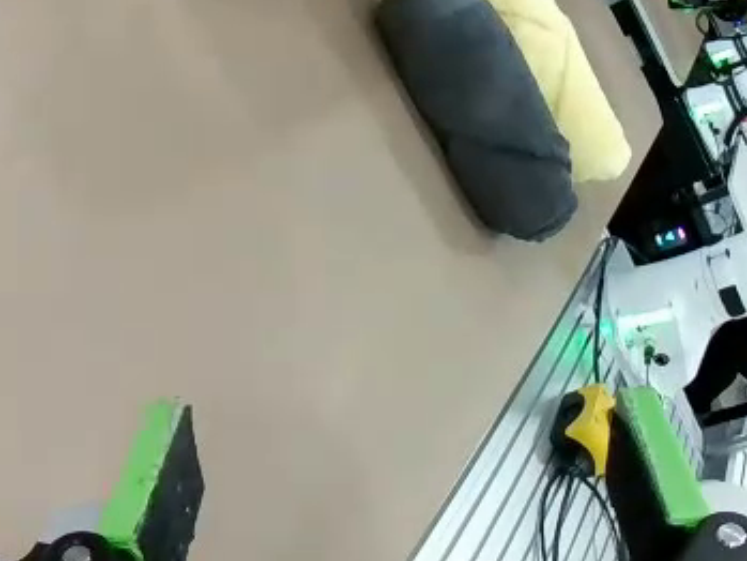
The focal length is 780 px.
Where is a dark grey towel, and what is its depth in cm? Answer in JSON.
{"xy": [459, 61], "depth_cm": 51.4}
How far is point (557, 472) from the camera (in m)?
0.81
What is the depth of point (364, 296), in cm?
43.0
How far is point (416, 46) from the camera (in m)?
0.52
